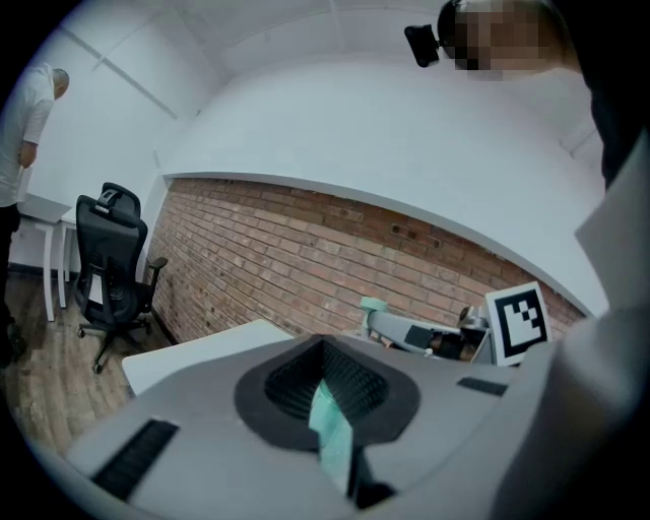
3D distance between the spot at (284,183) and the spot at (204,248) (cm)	72.1
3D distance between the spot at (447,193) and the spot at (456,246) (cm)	24.7
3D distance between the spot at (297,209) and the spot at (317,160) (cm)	26.0
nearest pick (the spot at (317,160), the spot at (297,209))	spot at (317,160)
